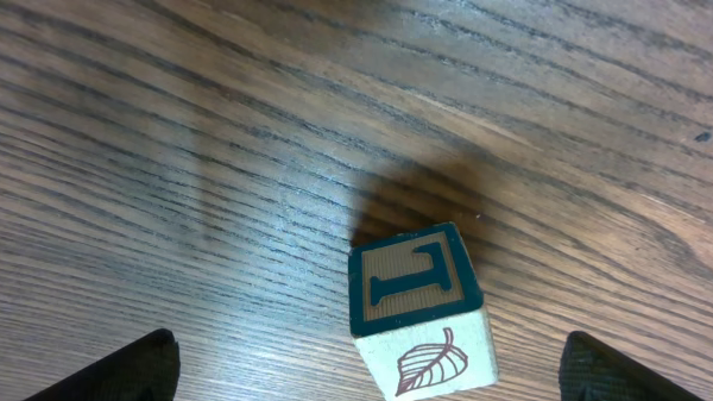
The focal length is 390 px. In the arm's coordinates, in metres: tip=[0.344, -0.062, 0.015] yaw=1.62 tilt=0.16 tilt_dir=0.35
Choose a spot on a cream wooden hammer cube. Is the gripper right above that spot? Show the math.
Cream wooden hammer cube: at (418, 317)
Spot straight below the gripper: (359, 351)
Offset right in the picture ≈ 0.012 m
Offset up in the picture ≈ 0.017 m
Picture right, in the arm's axes = (cos(yaw), sin(yaw)) = (cos(1.62), sin(1.62)) = (-0.049, 0.999)
Picture up, in the arm's axes = (-sin(yaw), cos(yaw)) = (-0.999, -0.049)
Move = offset right × picture right + offset up × picture up = 0.012 × (-0.049, 0.999) + 0.017 × (-0.999, -0.049) = (-0.018, 0.011) m
New position = tip + move = (0.344, -0.062) + (-0.018, 0.011) = (0.326, -0.051) m
Distance to move = √((-0.018)² + 0.011²) = 0.021 m
Lined up (within 0.02 m)? 0.021 ≥ 0.02, so no
